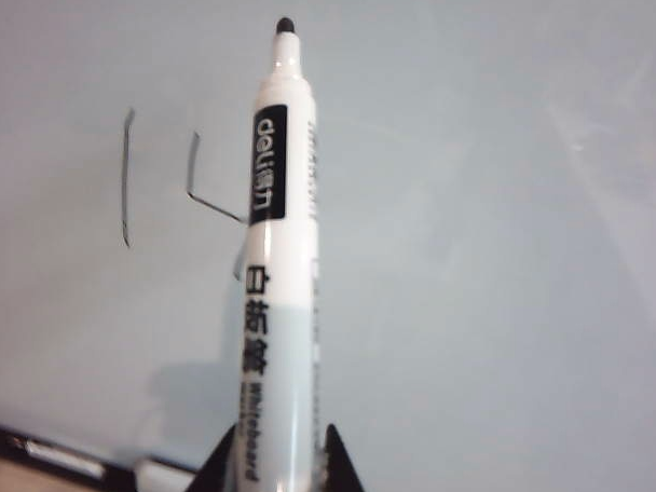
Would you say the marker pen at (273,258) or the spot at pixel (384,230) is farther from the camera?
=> The spot at pixel (384,230)
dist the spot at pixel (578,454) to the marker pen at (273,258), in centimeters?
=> Approx. 46.1 centimeters
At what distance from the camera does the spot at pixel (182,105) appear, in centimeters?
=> Approx. 35.6 centimeters
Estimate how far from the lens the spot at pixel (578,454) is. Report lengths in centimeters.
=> Approx. 44.9 centimeters
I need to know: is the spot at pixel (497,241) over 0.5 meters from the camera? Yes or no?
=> No
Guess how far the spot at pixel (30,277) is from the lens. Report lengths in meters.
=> Approx. 0.489 meters
